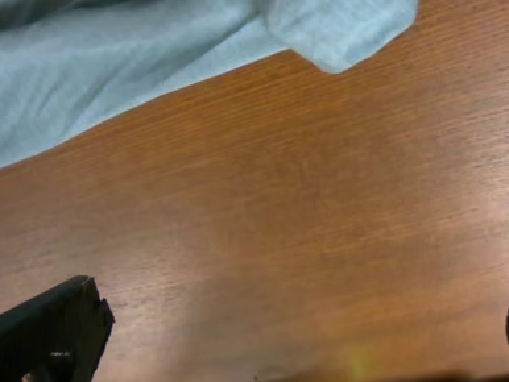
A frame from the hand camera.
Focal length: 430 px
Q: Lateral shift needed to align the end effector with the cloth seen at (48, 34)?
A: Around 5.1in to the left.
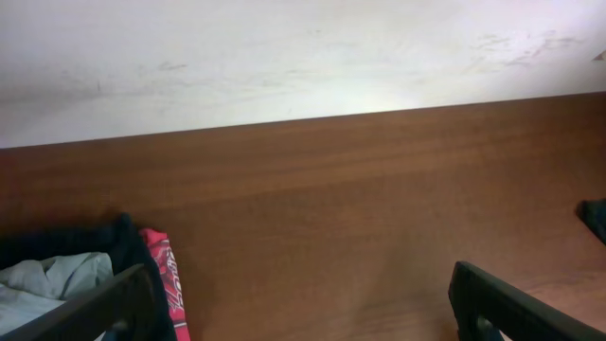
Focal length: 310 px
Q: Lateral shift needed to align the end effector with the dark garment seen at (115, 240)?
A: Around 10.7in to the left.
